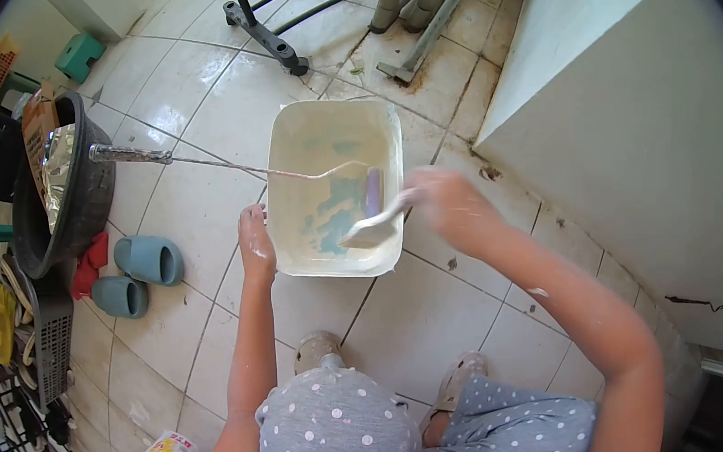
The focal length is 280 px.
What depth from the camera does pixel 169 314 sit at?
0.562m

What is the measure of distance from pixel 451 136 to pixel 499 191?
173mm

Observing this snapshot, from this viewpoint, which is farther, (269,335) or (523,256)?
(269,335)

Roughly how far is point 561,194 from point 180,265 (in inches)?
38.45

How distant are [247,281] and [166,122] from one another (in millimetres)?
597

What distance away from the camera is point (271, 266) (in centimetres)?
39.9

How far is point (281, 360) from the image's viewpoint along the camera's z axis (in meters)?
0.557

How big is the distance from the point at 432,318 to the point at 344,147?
0.417 meters

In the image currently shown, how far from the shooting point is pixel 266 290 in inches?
15.19

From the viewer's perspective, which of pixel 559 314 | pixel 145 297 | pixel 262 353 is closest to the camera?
pixel 559 314

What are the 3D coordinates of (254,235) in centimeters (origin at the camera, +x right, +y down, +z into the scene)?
(-16.0, 1.2, 39.8)

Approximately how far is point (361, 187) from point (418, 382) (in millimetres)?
463

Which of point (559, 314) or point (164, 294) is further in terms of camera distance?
point (164, 294)

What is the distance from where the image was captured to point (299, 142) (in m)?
0.567

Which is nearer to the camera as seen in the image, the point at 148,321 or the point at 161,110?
the point at 148,321

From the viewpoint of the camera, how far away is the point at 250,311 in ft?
1.196

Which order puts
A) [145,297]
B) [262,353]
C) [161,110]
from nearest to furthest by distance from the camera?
[262,353], [145,297], [161,110]

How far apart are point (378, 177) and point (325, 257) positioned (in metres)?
0.201

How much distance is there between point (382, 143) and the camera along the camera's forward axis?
557 millimetres

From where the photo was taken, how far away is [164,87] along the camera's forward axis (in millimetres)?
631

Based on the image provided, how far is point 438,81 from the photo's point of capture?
2.073 ft

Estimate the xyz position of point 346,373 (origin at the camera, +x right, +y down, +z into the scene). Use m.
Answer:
(-0.013, 0.125, 0.215)

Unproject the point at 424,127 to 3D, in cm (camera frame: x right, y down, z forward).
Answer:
(14.5, -23.2, 61.5)
